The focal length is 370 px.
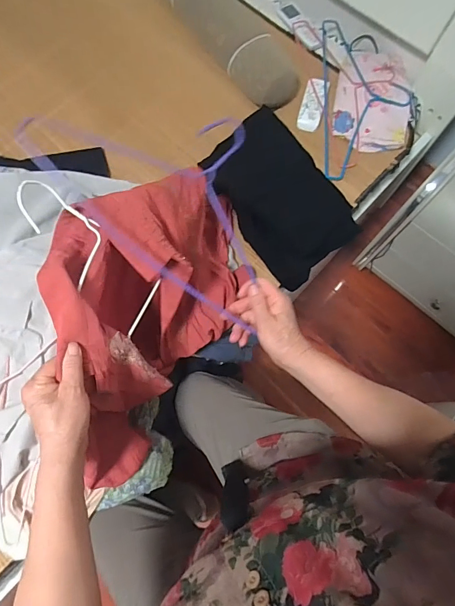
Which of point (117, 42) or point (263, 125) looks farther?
point (117, 42)

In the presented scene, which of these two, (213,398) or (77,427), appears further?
(213,398)

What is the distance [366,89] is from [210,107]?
36.1 cm

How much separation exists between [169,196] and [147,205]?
0.045 meters

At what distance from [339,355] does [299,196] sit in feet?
1.838

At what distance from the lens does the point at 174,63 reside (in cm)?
91.4

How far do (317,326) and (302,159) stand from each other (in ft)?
1.781

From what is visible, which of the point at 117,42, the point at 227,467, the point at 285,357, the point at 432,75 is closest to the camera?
the point at 285,357

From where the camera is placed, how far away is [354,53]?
880 millimetres

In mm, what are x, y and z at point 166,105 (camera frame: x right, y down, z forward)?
(-144, -468, 865)

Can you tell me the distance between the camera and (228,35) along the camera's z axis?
905mm

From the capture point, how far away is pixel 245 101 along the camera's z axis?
865 mm

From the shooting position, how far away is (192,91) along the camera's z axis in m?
0.877

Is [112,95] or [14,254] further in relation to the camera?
[112,95]

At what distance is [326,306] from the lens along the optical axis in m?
1.137

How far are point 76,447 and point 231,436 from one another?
10.30 inches

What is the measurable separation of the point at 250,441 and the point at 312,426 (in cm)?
9.9

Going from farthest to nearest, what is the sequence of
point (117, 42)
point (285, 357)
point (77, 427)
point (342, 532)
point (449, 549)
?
1. point (117, 42)
2. point (285, 357)
3. point (77, 427)
4. point (342, 532)
5. point (449, 549)

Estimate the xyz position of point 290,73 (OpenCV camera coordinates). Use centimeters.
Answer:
(15.0, -54.5, 86.7)

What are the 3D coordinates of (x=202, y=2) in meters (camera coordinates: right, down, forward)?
(-0.065, -0.775, 0.941)

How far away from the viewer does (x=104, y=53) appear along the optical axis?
3.066ft

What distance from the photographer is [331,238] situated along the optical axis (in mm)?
763

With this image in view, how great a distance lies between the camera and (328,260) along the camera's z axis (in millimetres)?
1166
